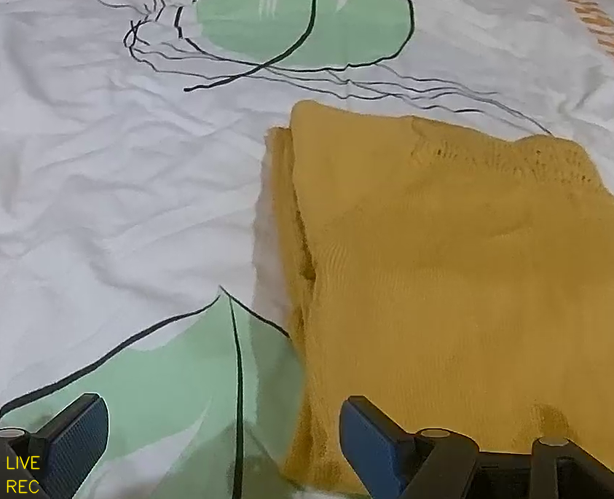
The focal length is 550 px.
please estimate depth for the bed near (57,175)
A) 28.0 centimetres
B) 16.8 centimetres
A) 28.0 centimetres
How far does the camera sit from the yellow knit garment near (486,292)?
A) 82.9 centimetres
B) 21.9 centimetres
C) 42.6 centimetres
B) 21.9 centimetres
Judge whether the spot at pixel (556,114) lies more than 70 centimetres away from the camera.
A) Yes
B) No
B) No
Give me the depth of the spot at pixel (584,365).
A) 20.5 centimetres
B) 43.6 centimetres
A) 20.5 centimetres
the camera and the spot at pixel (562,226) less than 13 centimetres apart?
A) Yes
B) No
B) No
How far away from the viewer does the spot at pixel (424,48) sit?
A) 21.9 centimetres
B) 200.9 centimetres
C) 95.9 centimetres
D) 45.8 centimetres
D) 45.8 centimetres
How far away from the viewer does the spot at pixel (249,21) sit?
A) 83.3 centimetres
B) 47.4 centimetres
B) 47.4 centimetres
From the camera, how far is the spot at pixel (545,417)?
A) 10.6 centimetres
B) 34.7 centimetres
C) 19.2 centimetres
C) 19.2 centimetres
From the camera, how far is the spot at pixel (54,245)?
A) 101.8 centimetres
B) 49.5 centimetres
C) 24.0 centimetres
C) 24.0 centimetres
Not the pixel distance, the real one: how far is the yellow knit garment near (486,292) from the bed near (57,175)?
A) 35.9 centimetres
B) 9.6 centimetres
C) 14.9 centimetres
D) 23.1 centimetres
D) 23.1 centimetres
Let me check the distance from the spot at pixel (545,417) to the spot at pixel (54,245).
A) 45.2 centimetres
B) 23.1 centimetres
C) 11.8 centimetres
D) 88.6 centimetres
B) 23.1 centimetres
